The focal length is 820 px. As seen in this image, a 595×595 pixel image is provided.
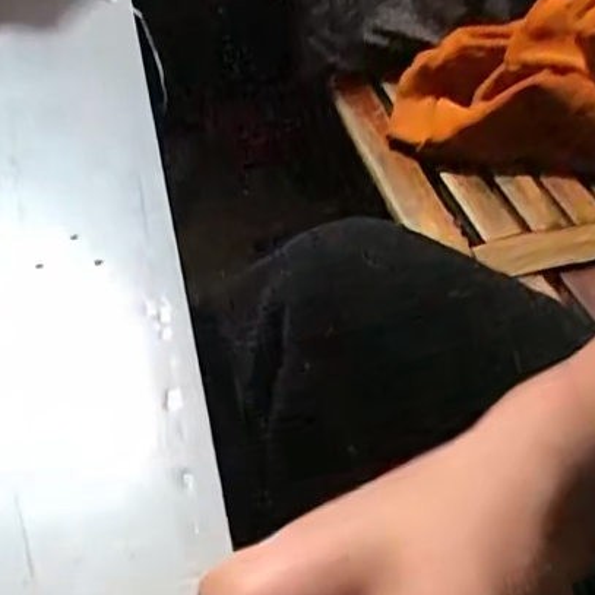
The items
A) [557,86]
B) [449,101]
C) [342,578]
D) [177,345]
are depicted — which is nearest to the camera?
[342,578]

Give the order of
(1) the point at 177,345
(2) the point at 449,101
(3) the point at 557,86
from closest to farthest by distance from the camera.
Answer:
(1) the point at 177,345 < (3) the point at 557,86 < (2) the point at 449,101

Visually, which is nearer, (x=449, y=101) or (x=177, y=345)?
(x=177, y=345)

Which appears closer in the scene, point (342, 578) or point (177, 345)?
point (342, 578)

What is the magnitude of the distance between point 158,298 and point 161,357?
34 millimetres

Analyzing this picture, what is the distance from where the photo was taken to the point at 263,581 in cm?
17.9

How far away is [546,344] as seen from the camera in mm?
521

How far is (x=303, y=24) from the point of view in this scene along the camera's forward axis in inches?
36.75

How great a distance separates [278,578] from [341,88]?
944mm

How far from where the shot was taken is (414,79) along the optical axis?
3.017 feet

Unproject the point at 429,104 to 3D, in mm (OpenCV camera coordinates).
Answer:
(146, -215, 920)

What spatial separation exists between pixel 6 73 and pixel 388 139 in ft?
1.454

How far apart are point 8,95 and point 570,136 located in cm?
57.8

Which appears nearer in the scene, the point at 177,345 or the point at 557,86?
the point at 177,345

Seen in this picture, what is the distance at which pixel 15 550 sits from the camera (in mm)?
269

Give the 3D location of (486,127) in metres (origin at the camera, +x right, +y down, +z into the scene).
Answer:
(0.187, -0.169, 0.827)

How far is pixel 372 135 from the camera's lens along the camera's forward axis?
0.864 meters

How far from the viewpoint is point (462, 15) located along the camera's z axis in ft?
3.395

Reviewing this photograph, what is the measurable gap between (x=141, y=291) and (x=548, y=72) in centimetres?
60.2

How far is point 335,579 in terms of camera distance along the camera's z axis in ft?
0.579

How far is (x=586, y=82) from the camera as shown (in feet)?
2.724

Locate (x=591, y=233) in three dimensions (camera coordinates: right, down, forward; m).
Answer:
(0.272, -0.060, 0.775)

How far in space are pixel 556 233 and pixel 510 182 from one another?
83mm
